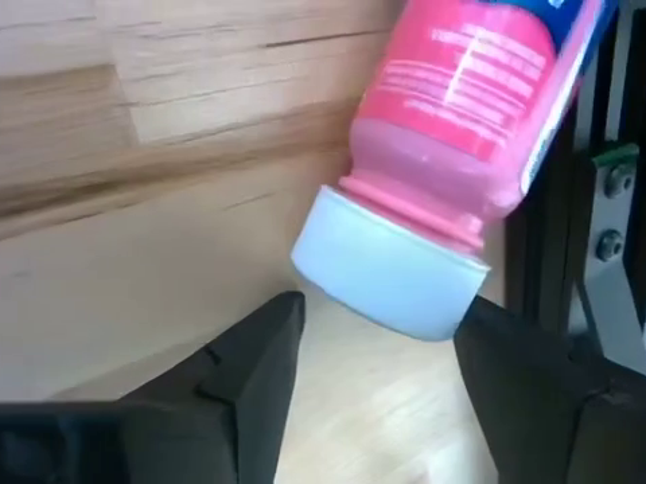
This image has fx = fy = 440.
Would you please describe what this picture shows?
A pink bottle with a white cap lies on a light wooden surface near two dark gripper fingers, with a metal and black structure at the right edge.
Need depth of the spot at pixel [643, 195] from the camera.
15 centimeters
What is the distance between the spot at pixel [643, 195] and the pink bottle near [462, 100], measured point to point?
11 centimeters
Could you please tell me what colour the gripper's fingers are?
The gripper's fingers are black.
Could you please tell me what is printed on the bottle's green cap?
The bottle's cap is actually white, not green, and no printing is visible on it.
the depth at the pink bottle near [462, 100]?
7 centimeters
